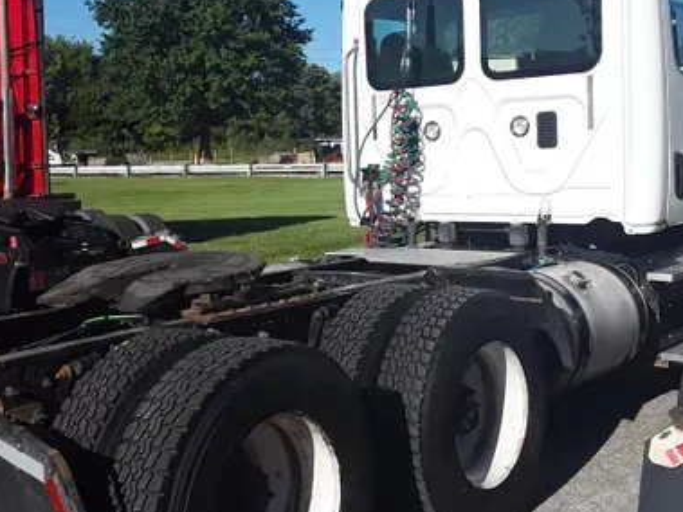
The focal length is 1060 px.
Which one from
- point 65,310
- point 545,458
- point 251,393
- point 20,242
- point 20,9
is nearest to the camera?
point 251,393

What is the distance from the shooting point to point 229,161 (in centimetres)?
6595

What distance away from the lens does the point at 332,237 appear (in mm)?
16594

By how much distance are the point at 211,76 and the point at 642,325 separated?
59.7 meters

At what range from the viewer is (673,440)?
3.39 metres

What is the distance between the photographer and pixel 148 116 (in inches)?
2571

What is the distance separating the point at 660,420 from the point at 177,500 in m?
4.09

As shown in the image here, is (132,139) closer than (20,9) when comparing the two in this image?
No

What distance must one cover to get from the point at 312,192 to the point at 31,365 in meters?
29.0

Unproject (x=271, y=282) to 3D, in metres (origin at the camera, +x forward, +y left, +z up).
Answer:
(5.01, 0.33, -0.12)

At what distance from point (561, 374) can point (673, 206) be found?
5.26ft

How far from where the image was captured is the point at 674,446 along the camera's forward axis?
338cm

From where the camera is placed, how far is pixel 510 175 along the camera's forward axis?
21.4 feet

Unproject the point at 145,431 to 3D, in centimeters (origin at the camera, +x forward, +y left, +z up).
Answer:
(308, 57, -51)

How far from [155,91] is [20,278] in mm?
57508

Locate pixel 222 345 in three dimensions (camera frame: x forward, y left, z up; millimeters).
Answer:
(3457, 390, -291)

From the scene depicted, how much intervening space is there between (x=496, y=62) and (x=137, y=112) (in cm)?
6112

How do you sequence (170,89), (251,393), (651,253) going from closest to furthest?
(251,393) < (651,253) < (170,89)

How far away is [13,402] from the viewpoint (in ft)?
11.1

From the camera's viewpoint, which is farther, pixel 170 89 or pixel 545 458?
pixel 170 89

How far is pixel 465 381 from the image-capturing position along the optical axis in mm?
4500

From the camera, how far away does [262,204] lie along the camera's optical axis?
26617mm

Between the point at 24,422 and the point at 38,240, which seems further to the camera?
the point at 38,240
